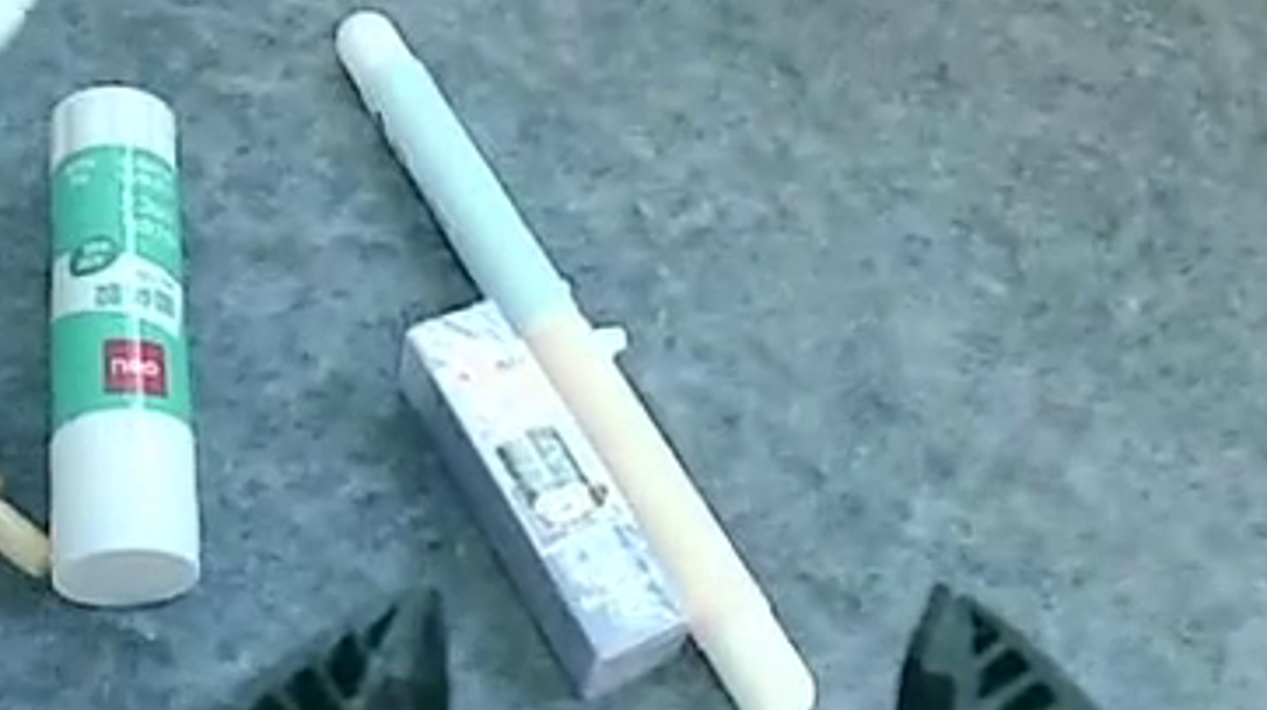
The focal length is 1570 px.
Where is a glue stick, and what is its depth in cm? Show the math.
Location: (120, 456)
Endpoints: (50, 344), (187, 344)
Span in the image = 187 − 50 = 137 px
Real span ≈ 1.9 cm
Depth = focal length × real span ÷ span in the image = 1570 × 1.9 ÷ 137 = 21.8 cm
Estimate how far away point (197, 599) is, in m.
0.22
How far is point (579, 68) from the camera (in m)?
0.29
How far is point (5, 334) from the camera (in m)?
0.24
